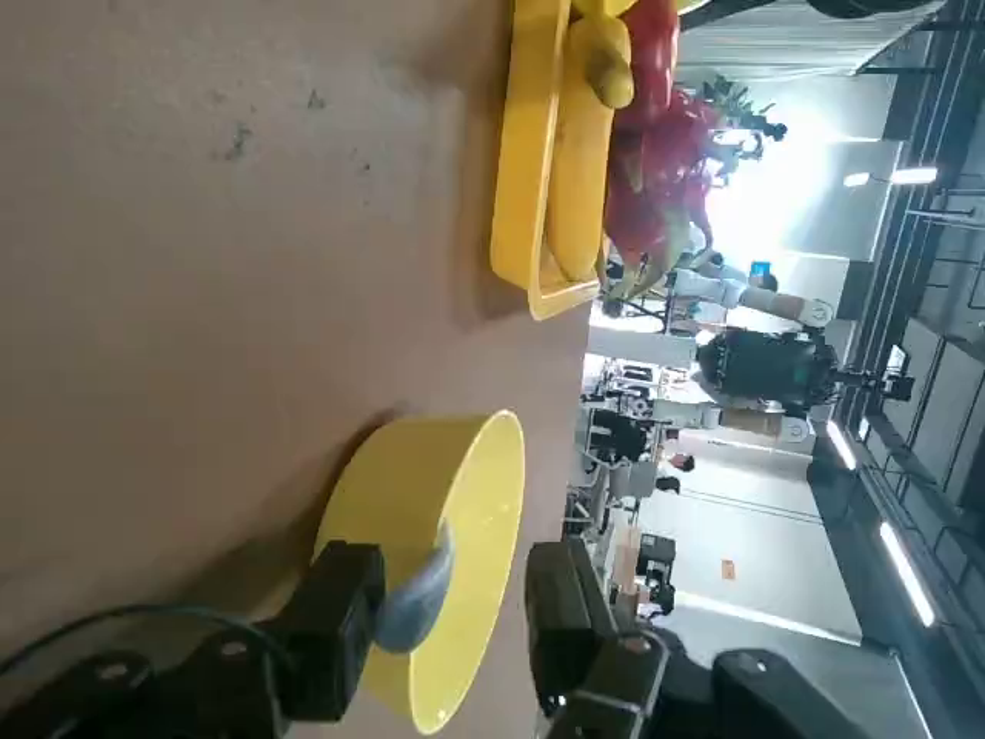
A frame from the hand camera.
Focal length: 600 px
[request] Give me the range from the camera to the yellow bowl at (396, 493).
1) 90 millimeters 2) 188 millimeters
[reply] 2) 188 millimeters
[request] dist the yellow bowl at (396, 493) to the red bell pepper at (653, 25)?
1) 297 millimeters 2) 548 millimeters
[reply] 1) 297 millimeters
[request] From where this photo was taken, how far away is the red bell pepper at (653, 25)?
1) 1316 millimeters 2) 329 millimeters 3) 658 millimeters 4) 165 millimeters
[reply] 2) 329 millimeters
